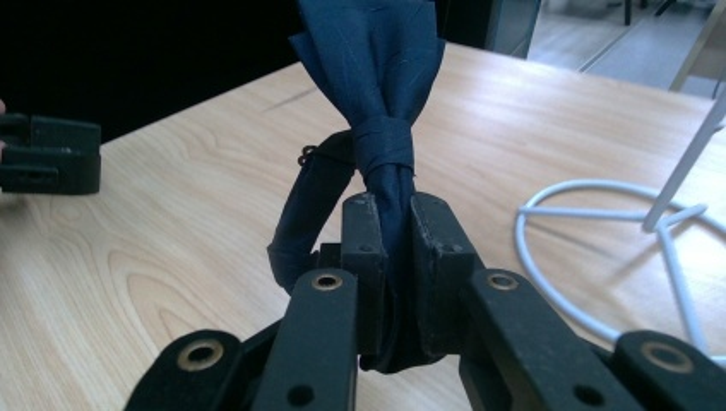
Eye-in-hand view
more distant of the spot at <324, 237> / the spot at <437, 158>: The spot at <437, 158>.
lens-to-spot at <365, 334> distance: 8 cm.
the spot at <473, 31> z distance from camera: 131 cm.
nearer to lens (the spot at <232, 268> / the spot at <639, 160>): The spot at <232, 268>.
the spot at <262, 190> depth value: 28 cm.
